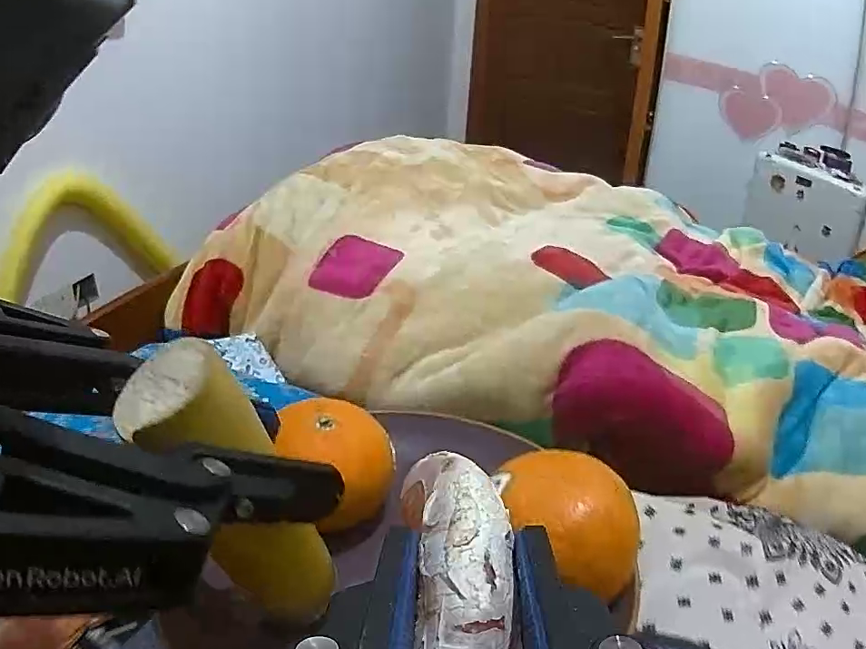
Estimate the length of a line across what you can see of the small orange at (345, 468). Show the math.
Physical span ≈ 5.8 cm
Edge pixels: (308, 399), (371, 517)
Span in the image = sqrt((371 - 308)^2 + (517 - 399)^2) = 134 px
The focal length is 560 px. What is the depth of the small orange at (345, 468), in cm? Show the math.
Distance from the camera = focal length * physical span / span in the image = 560 * 5.8 / 134 = 24.2 cm
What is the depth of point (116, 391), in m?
0.144
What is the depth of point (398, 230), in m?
0.621
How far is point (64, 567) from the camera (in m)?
0.068
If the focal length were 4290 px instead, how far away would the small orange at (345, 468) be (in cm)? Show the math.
Distance from the camera = focal length * physical span / span in the image = 4290 * 5.8 / 134 = 185.7 cm
